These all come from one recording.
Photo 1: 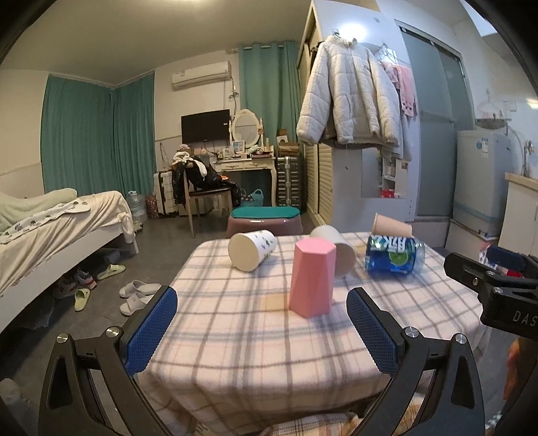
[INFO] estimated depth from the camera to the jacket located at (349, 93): 0.90 metres.
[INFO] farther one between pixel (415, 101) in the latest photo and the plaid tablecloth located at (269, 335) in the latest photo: Pixel (415, 101) in the latest photo.
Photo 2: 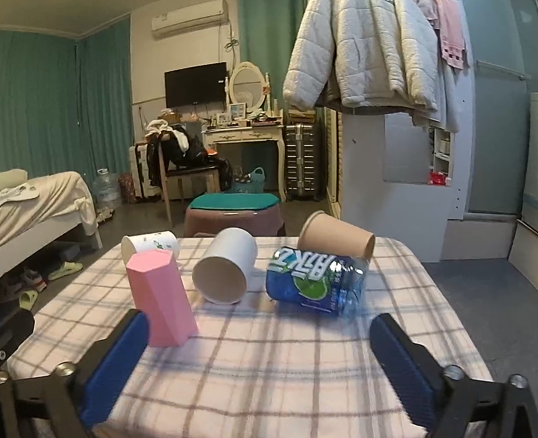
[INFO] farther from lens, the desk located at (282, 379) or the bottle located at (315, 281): The bottle.
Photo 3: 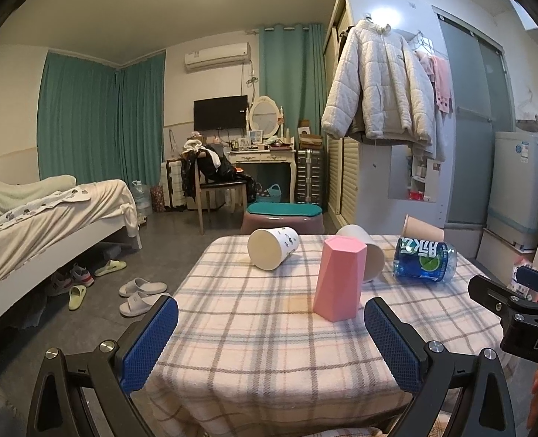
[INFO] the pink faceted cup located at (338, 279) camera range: 0.25 metres.
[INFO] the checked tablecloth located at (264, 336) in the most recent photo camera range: 0.24 metres.
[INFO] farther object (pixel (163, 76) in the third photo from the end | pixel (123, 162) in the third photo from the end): Pixel (123, 162) in the third photo from the end.
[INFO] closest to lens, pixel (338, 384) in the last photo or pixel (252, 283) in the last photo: Pixel (338, 384) in the last photo.
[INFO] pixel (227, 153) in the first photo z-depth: 2.52 metres.
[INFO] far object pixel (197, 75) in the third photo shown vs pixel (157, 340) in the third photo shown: Pixel (197, 75) in the third photo shown.
